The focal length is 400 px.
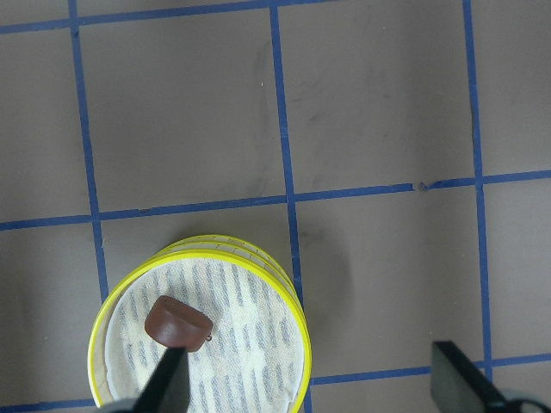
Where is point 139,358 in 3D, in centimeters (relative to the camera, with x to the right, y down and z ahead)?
(-15.0, 16.4, 42.2)

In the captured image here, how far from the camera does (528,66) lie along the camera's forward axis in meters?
0.492

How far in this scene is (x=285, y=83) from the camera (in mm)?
489

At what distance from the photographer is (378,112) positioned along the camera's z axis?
49.3 centimetres

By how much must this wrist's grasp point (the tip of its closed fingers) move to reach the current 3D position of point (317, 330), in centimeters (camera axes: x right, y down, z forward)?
(3.6, 10.3, 35.1)

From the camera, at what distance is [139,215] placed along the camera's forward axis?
0.498 meters

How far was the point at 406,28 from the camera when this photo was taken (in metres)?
0.487

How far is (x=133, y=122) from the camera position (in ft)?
1.607

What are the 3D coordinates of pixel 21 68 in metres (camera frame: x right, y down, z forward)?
(-0.317, -0.166, 0.483)

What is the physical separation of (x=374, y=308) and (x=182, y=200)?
280 mm

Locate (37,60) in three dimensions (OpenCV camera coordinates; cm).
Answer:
(-29.7, -17.5, 48.3)

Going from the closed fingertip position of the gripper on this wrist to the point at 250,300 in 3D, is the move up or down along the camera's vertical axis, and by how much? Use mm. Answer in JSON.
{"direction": "down", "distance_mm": 42}

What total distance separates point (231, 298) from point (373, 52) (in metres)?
0.338

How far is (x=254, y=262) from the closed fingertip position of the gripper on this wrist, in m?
0.230

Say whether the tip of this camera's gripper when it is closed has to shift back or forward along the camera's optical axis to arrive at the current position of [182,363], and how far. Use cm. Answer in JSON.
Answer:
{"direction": "back", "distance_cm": 2.5}

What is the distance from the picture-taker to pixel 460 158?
498mm

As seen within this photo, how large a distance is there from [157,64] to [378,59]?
27.1 centimetres

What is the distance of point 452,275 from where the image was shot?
0.508m

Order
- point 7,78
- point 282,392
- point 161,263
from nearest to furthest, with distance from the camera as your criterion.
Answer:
point 161,263 → point 282,392 → point 7,78

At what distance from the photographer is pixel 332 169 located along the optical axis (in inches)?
19.58

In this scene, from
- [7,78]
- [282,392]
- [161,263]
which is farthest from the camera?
[7,78]

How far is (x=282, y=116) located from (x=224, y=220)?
0.149m

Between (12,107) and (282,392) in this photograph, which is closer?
(282,392)

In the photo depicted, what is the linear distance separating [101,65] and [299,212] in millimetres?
302

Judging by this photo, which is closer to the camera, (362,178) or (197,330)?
(197,330)

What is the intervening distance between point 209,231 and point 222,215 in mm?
26

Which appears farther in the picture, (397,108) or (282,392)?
(397,108)
